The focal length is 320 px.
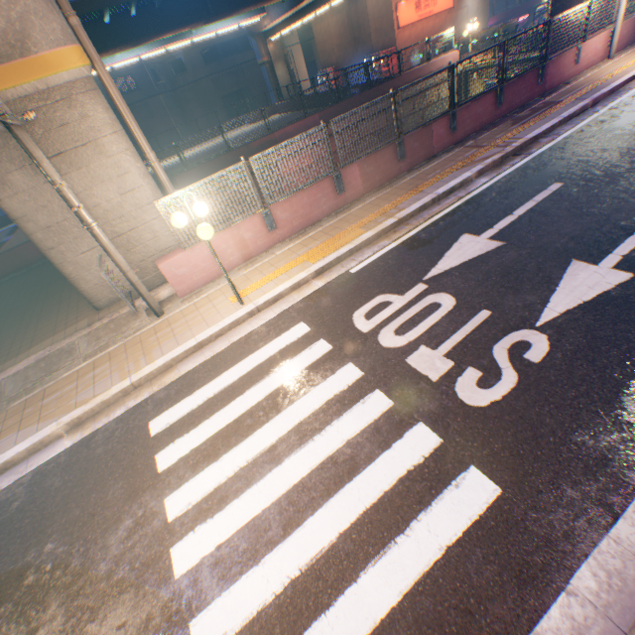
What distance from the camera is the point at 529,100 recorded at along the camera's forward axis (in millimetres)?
11727

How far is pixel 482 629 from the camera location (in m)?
2.52

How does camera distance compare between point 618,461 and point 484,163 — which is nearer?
point 618,461

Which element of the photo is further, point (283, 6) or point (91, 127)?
point (283, 6)

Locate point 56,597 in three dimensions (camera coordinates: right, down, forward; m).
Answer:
(-3.01, 3.23, 3.66)

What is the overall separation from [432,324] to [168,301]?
6367 mm

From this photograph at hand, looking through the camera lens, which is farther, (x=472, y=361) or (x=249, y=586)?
(x=472, y=361)

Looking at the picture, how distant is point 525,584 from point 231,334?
5.57m

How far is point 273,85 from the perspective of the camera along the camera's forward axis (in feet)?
119

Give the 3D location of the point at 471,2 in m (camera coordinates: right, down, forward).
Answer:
(14.45, -29.50, 29.73)

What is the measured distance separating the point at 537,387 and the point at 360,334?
8.42ft

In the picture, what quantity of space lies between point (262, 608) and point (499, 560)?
2.24m

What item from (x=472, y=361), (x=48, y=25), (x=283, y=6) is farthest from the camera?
(x=283, y=6)

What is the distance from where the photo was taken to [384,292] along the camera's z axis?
20.2 feet

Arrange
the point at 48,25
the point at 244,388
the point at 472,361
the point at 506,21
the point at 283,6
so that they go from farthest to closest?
the point at 506,21
the point at 283,6
the point at 48,25
the point at 244,388
the point at 472,361

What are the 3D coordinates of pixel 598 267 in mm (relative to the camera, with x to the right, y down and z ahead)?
(4457, -794, 5031)

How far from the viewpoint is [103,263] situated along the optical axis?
7.37m

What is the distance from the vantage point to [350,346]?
5.31 metres

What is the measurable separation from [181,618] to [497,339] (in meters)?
4.96

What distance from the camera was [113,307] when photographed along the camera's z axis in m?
8.44

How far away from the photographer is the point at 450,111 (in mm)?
9789

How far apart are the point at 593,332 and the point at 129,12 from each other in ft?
101

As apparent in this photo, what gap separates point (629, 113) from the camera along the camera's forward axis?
9.07m
